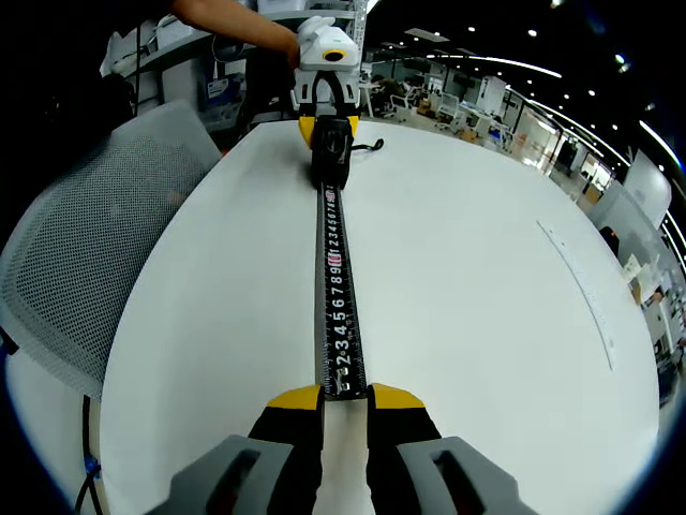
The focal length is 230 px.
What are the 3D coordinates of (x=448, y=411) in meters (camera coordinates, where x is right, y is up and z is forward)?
(0.067, -0.091, 0.118)

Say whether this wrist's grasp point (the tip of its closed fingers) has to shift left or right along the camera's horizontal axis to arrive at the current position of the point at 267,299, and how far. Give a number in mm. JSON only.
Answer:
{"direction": "left", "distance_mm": 61}

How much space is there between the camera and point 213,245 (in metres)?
0.186

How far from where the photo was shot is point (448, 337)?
153 mm

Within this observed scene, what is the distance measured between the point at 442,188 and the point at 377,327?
0.251 m

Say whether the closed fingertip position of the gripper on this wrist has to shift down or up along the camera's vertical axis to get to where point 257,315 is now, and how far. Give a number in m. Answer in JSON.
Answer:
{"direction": "up", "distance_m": 0.032}

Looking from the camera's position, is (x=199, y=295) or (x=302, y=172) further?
(x=302, y=172)

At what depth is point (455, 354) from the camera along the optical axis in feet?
0.473

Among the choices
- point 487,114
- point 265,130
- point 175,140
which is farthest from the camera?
point 487,114

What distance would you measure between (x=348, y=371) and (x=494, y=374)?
0.377 feet

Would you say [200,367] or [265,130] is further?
[265,130]

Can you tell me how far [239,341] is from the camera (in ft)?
0.443

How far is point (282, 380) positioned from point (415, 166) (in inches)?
14.13

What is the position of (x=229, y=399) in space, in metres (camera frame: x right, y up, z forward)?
(-0.071, -0.077, 0.110)

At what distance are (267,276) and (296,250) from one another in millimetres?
35

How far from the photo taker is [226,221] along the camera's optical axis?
208 mm

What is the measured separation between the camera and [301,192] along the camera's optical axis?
0.250 metres

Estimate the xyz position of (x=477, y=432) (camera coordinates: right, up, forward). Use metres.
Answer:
(0.090, -0.109, 0.106)

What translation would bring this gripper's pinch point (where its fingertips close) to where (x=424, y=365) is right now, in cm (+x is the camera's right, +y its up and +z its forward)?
(4.9, -0.1, 1.3)

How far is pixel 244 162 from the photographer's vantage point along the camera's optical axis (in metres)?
0.307

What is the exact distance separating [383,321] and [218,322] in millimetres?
118

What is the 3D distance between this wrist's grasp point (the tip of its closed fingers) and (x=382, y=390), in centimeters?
3.5

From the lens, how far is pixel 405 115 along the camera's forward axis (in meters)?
3.000

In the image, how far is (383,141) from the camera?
385 mm

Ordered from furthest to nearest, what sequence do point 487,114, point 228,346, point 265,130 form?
1. point 487,114
2. point 265,130
3. point 228,346

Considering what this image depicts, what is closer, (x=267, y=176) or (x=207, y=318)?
(x=207, y=318)

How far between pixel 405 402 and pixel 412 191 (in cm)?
26.4
